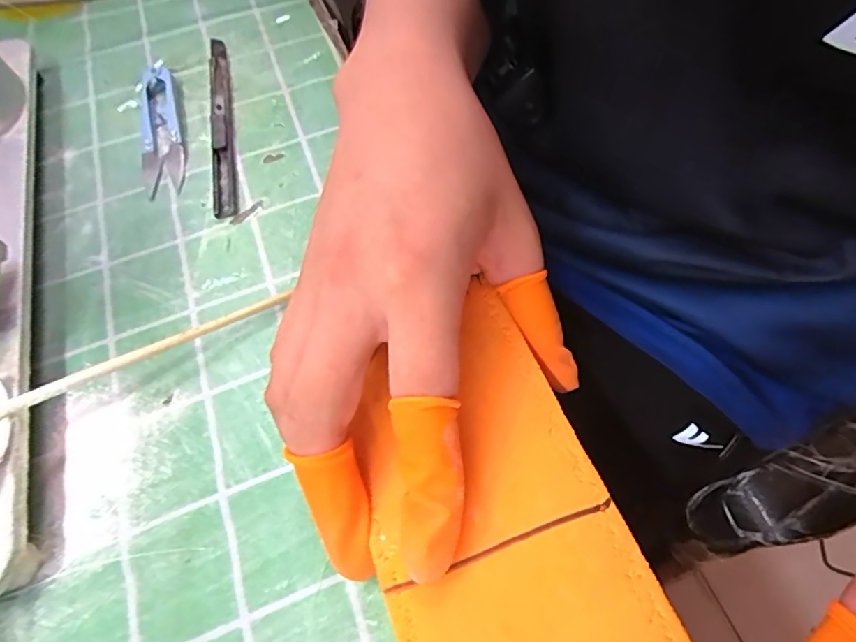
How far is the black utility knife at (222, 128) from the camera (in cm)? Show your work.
Opposite edges: (219, 39), (227, 218)
True span across the line of sight ≈ 10.8 cm
Span in pixels = sqrt((227 - 219)^2 + (218 - 39)^2) = 179 px
Focal length ≈ 520 px
Distance from the camera = focal length * true span / span in pixels = 520 * 10.8 / 179 = 31.4 cm
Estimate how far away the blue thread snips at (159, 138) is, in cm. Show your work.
Opposite edges: (149, 66), (156, 194)
True span across the line of sight ≈ 7.7 cm
Span in pixels = sqrt((156 - 149)^2 + (194 - 66)^2) = 128 px
Distance from the camera = focal length * true span / span in pixels = 520 * 7.7 / 128 = 31.3 cm
